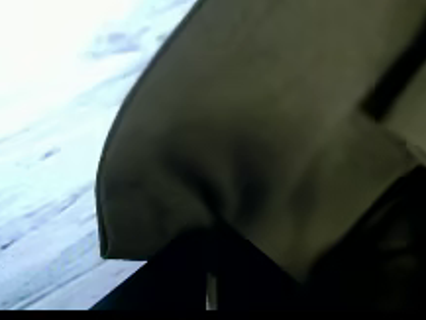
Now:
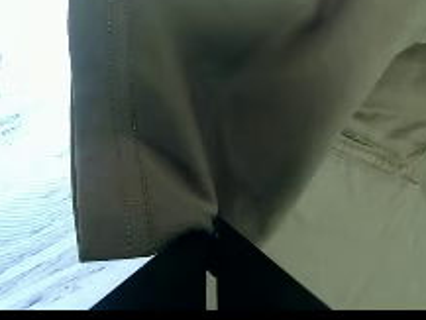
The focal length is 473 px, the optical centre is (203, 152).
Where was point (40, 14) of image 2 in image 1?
out of view
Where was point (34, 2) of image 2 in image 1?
out of view
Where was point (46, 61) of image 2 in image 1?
out of view
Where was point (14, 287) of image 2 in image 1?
out of view
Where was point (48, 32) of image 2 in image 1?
out of view
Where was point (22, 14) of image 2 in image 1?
out of view
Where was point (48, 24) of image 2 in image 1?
out of view
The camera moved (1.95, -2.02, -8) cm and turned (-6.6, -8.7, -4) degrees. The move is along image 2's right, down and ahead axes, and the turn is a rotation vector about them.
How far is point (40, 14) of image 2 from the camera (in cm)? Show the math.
Match in image 1: out of view, so can't triangulate
Depth by eye ≈ 19.9 cm
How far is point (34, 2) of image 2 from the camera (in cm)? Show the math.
Match in image 1: out of view, so can't triangulate
Depth by eye ≈ 19.6 cm
